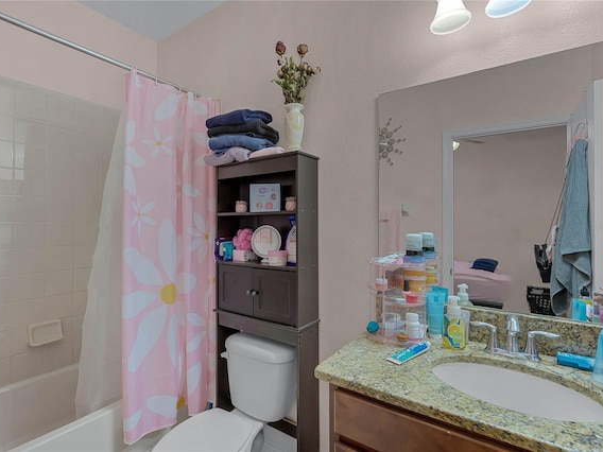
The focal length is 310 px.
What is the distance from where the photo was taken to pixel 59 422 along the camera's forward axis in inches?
68.0

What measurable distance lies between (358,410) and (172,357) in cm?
104

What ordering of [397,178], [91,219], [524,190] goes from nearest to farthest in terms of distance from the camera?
[524,190] < [397,178] < [91,219]

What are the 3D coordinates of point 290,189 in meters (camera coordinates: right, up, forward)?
(-0.06, 0.19, 1.59)

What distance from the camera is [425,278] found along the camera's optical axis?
3.96ft

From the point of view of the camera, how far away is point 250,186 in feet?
5.47

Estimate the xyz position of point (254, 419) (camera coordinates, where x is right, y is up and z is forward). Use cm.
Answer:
(-23, -95, 149)

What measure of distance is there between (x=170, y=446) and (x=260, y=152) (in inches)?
52.2

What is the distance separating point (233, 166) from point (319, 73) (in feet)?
2.03

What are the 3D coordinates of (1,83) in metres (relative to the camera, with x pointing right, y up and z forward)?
(-1.60, 0.76, 1.58)

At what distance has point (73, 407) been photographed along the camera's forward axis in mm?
1779

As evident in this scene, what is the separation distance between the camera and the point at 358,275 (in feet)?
4.60

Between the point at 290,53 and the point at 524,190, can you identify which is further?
the point at 290,53

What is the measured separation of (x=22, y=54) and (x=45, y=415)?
2020mm

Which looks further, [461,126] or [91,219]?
[91,219]

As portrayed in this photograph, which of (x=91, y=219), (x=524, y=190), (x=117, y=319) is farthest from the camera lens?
(x=91, y=219)

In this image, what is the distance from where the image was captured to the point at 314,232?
1481 millimetres

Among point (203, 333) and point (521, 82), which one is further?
point (203, 333)

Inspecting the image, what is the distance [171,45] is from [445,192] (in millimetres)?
2149

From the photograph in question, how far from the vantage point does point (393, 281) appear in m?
1.27

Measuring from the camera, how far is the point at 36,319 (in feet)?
5.64

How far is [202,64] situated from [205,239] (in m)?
1.18

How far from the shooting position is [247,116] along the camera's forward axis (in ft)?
4.78
